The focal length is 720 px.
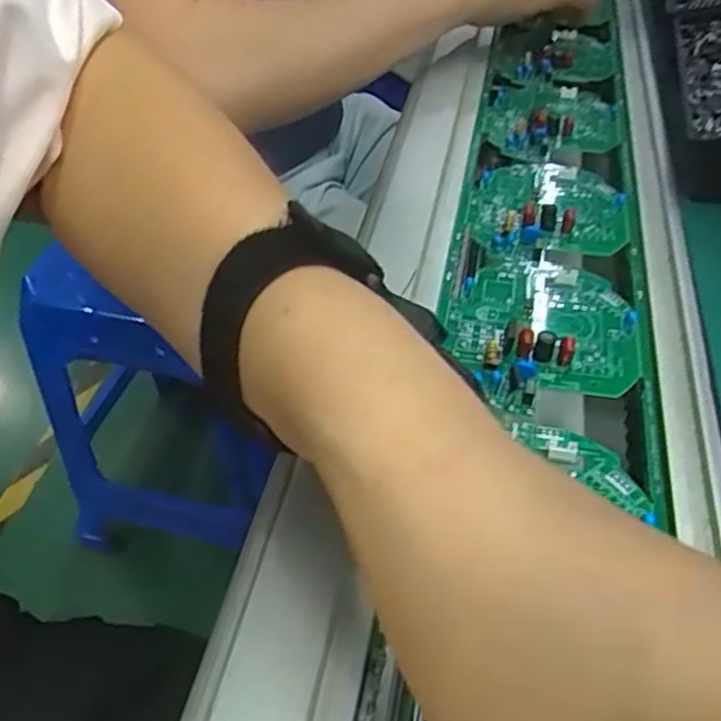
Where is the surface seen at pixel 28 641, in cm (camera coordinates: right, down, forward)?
(-17.9, 15.2, 38.5)

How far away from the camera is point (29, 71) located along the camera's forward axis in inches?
8.56

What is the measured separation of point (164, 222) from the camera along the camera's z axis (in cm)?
22.1

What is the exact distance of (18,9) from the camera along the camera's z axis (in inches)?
8.19

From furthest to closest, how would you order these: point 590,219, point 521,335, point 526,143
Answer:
1. point 526,143
2. point 590,219
3. point 521,335

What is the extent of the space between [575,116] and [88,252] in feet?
1.179

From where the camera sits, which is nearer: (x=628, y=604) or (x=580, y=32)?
(x=628, y=604)

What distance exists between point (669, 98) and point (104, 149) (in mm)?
431

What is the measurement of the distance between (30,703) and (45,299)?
518 mm

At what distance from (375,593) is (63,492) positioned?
1.139 meters

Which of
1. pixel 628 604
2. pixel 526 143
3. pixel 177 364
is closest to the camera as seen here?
pixel 628 604

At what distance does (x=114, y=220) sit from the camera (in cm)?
23.7

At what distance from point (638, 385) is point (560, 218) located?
11.8 centimetres

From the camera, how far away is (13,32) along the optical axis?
20.9cm

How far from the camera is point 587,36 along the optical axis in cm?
58.7

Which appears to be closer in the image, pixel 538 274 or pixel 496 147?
pixel 538 274

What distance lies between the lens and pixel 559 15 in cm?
55.2

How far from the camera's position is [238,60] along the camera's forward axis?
434mm

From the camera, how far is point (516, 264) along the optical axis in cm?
36.2

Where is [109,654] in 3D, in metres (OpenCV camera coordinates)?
(-0.135, 0.159, 0.386)

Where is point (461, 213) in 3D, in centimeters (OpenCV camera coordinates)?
(5.7, -8.3, 40.5)

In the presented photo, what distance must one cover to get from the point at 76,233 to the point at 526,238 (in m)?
0.225

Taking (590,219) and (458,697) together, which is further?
(590,219)
